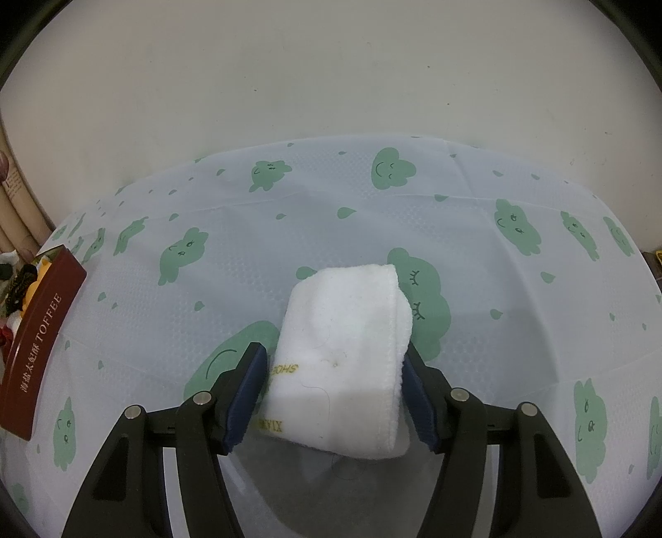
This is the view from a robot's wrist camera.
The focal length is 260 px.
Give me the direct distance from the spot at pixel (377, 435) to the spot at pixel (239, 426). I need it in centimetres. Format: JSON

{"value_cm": 4.7}

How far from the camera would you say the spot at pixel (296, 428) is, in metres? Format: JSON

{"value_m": 0.085}

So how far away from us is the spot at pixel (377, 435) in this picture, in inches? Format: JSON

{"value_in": 2.9}

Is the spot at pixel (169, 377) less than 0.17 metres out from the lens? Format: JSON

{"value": true}

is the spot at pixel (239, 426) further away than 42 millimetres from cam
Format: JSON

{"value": true}

